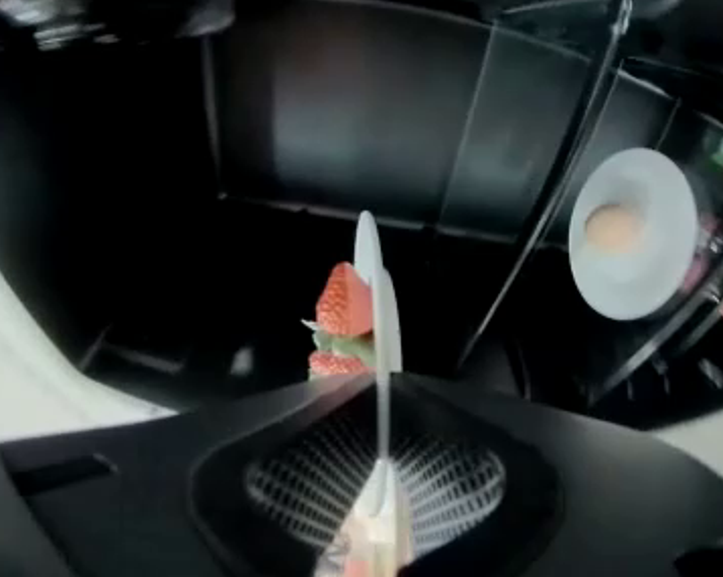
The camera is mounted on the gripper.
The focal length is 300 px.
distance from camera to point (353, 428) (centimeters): 9.8
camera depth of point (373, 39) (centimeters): 25.7
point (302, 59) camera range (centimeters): 28.3
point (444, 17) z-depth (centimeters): 22.8
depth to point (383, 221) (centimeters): 42.5
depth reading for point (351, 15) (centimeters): 24.1
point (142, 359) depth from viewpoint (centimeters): 25.8
